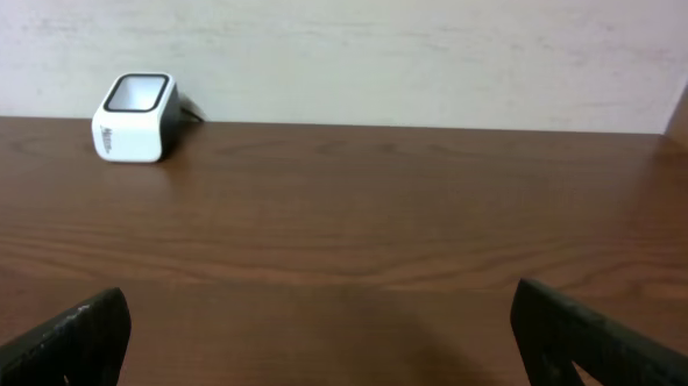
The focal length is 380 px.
Operator: Check whether the small white box-shaped scanner lies right of the TCP. Yes or no?
Robot: no
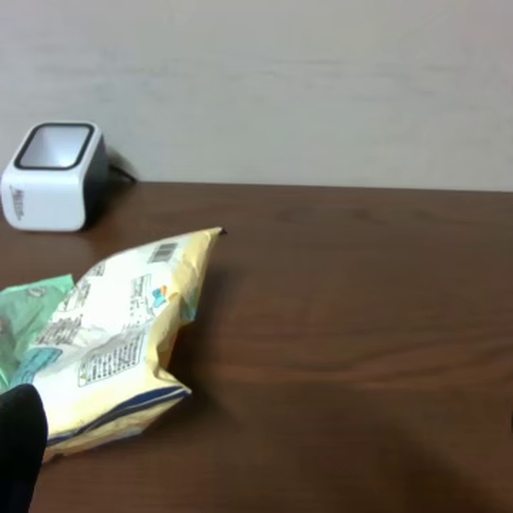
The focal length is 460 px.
Operator: Check whether the small white box-shaped scanner lies right of the TCP. Yes or no?
Robot: no
